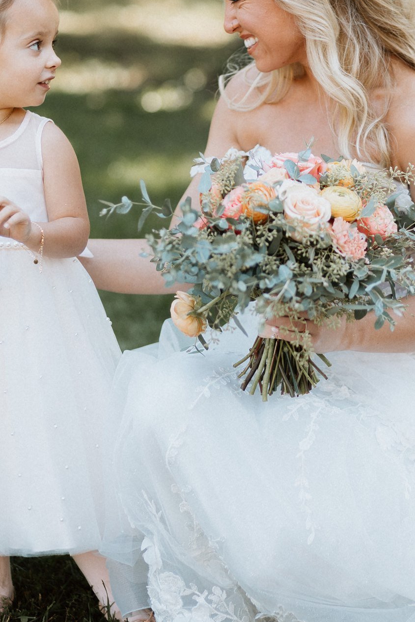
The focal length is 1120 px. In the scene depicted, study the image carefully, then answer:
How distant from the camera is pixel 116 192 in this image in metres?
6.59

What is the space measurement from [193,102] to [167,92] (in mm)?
415

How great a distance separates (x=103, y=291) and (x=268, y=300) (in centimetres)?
315

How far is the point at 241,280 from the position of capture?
91.5 inches

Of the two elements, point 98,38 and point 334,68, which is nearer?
point 334,68

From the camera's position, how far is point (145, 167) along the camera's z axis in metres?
7.12

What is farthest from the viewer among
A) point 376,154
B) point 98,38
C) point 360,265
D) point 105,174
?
point 98,38

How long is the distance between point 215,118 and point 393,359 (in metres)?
0.89

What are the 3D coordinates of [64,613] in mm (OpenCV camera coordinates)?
(-377, 793, 2964)

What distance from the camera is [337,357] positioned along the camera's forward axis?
2800 millimetres

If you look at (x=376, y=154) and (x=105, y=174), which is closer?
(x=376, y=154)

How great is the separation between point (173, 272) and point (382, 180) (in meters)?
0.52

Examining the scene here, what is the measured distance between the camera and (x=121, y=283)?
308 cm

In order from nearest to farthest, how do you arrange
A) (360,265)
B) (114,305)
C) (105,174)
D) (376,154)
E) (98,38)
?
(360,265)
(376,154)
(114,305)
(105,174)
(98,38)

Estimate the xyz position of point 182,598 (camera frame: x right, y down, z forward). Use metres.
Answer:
(-0.06, 0.67, 2.64)

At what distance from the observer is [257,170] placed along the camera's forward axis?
267 centimetres

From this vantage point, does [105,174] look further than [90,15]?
No

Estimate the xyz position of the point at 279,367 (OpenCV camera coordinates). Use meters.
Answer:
(0.17, 0.13, 2.60)

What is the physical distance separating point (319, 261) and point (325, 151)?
0.72 meters

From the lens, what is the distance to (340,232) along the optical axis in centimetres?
232

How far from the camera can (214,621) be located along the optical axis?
263 centimetres

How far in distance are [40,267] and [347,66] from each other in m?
0.93

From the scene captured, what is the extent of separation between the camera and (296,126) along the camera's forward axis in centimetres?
300
